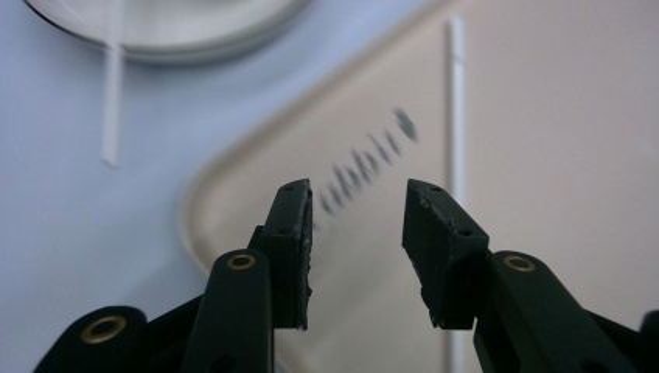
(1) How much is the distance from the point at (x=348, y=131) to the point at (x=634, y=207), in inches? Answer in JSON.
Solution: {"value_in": 6.2}
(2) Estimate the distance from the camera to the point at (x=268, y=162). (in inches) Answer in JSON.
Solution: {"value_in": 7.0}
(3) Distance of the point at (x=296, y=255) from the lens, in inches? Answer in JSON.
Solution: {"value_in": 2.9}
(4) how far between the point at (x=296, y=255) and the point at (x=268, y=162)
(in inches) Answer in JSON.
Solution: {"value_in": 4.4}
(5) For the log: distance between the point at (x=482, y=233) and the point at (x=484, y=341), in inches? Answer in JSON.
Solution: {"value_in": 0.9}
